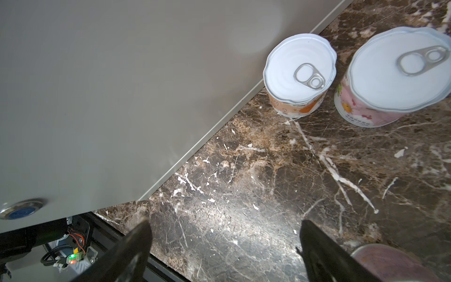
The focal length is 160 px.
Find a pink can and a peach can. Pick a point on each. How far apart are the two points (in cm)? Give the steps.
Pink can: pixel (395, 73), depth ≈ 14.2 cm
Peach can: pixel (298, 80), depth ≈ 17.3 cm
Gap across the image ≈ 7.3 cm
Depth gap = 17.3 − 14.2 = 3.1 cm
Distance = √(gap across the image² + depth gap²) = √(7.3² + 3.1²) = 7.9 cm
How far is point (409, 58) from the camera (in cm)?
13.9
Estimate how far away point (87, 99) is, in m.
0.11
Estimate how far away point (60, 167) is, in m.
0.14
